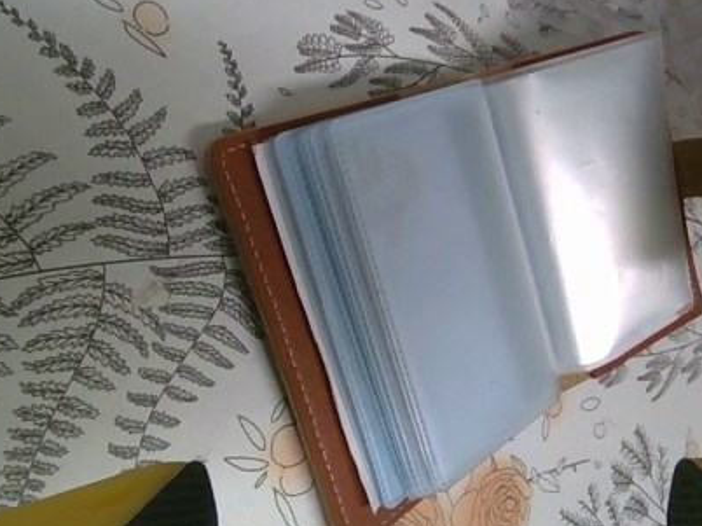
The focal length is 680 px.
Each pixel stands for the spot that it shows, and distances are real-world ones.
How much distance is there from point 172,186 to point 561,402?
0.145 metres

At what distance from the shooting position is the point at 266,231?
0.154m

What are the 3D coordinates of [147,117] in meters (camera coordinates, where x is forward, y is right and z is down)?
(0.146, -0.042, -0.030)

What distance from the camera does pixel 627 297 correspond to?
0.204 m

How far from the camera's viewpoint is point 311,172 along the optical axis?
15.6 centimetres

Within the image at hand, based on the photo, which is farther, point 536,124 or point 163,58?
point 536,124

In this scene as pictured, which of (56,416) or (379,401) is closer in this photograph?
(56,416)

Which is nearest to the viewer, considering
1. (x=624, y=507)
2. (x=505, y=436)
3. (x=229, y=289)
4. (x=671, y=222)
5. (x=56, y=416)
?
(x=56, y=416)

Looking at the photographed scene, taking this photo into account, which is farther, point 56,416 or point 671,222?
point 671,222

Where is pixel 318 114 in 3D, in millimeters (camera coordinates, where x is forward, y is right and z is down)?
(163, -7, -35)

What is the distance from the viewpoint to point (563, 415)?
0.223 meters

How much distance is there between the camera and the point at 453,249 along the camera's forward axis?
177 mm

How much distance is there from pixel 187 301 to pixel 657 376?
0.193m

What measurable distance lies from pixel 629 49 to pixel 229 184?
0.412 feet

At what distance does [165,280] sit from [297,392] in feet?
0.125

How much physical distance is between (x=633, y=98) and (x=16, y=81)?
160 mm

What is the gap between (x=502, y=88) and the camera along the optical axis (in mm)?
187

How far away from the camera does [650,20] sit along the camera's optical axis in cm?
26.5

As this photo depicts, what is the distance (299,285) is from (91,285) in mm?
43

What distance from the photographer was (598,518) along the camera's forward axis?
232mm

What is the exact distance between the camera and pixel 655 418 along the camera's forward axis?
0.841 ft

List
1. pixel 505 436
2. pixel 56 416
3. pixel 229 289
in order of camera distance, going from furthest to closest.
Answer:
pixel 505 436 > pixel 229 289 > pixel 56 416

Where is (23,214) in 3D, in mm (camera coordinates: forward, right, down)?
(133, -60, -9)
